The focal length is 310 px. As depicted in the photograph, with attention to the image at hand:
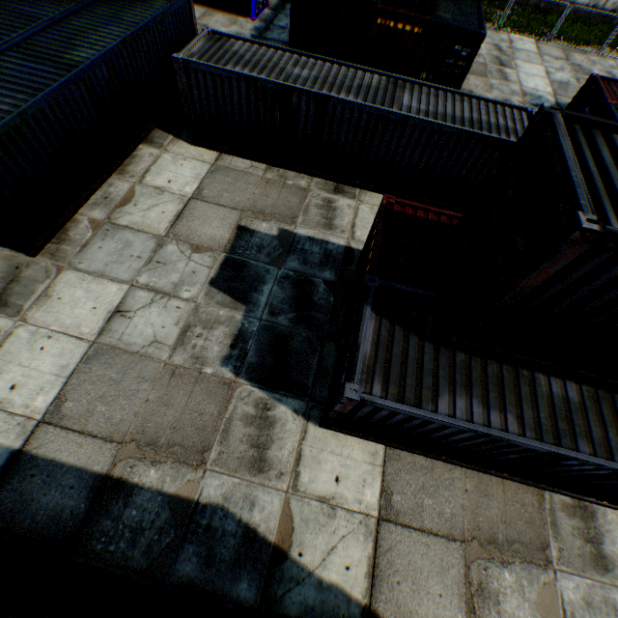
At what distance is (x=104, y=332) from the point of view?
8.26m

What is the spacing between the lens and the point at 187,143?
41.3 ft

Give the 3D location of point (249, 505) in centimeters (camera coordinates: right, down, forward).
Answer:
(-129, 426, 670)

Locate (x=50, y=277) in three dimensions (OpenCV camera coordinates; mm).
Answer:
(-7432, -903, 8891)

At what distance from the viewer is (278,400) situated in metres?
7.88

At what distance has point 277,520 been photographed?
662cm

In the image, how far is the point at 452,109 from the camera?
1055 centimetres

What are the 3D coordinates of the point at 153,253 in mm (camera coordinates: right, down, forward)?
(-4897, -1744, 9703)

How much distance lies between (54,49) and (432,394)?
47.5 ft

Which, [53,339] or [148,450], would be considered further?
[53,339]

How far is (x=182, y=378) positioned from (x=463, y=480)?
288 inches

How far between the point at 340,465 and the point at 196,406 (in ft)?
12.3

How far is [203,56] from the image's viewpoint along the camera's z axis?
10469mm

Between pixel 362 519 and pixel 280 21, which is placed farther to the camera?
pixel 280 21

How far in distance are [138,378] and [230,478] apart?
3.37 m

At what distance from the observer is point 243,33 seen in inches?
719

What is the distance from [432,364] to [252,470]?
4.64 metres

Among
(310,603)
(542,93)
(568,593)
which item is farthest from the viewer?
(542,93)

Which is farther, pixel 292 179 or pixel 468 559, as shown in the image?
pixel 292 179

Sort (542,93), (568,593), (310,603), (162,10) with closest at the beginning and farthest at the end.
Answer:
(310,603)
(568,593)
(162,10)
(542,93)

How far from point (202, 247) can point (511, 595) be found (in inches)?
457

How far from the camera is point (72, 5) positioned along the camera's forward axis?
11.2m

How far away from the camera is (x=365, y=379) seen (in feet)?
17.7
